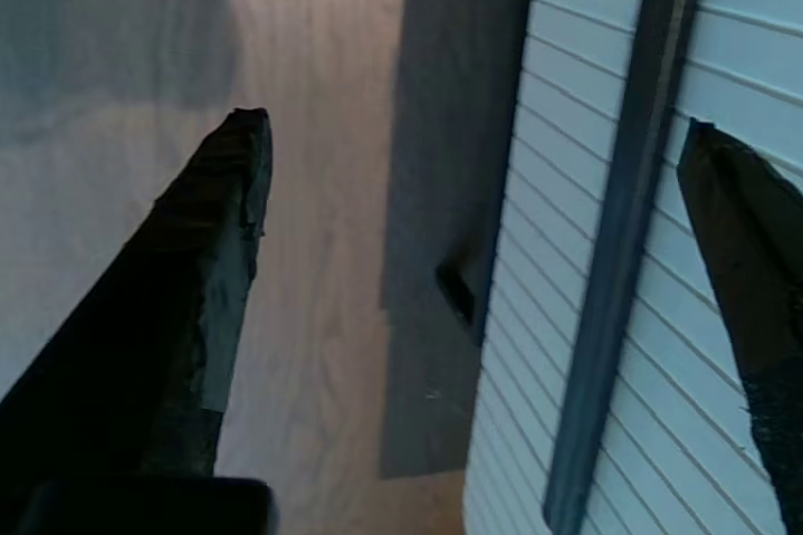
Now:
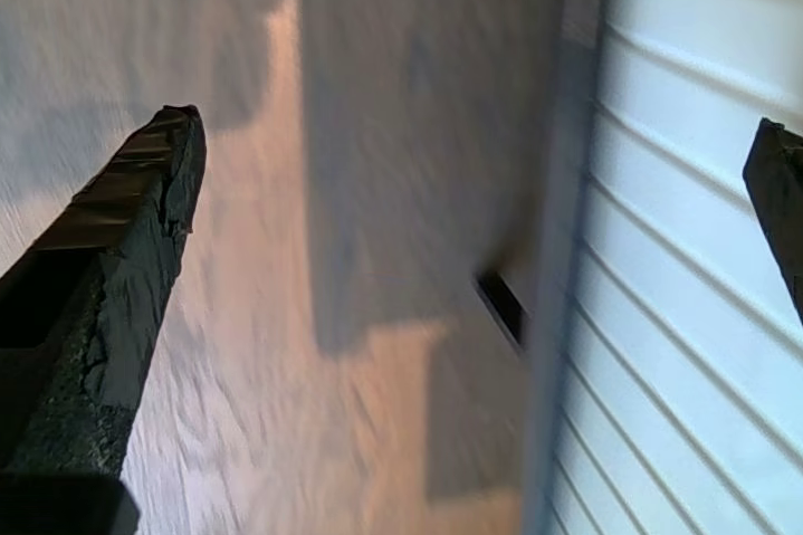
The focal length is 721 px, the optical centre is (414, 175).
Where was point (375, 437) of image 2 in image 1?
[339, 410]
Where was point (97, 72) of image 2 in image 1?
[129, 64]
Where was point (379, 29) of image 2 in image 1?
[368, 47]
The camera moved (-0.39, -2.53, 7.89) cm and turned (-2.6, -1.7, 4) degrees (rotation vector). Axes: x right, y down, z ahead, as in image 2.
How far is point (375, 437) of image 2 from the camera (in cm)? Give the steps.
In image 1: (339, 410)
Lens distortion: small
With the camera's turn undone = (339, 410) rotated by (2.6, 1.7, -4) degrees = (377, 378)
Disparity in y = 378 - 437 = -59 px
Pixels from centre = 378 - 175 = 203 px
Depth = (focal length * move down - pixels from centre * move ahead) / disparity = (721 * (-2.53) - 203 * 7.89) / (-59) = (-1824.13 - 1601.67) / (-59) = -3425.8 / (-59) = 58.1 cm
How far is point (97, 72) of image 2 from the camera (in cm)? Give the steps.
In image 1: (129, 64)
Lens distortion: small
With the camera's turn undone = (129, 64) rotated by (2.6, 1.7, -4) degrees = (143, 51)
Disparity in x = 143 - 97 = 46 px
Pixels from centre = 143 - 414 = -271 px
Depth = (focal length * move right - pixels from centre * move ahead) / disparity = (721 * (-0.39) - (-271) * 7.89) / 46 = (-281.19 - (-2138.19)) / 46 = 1857 / 46 = 40.4 cm
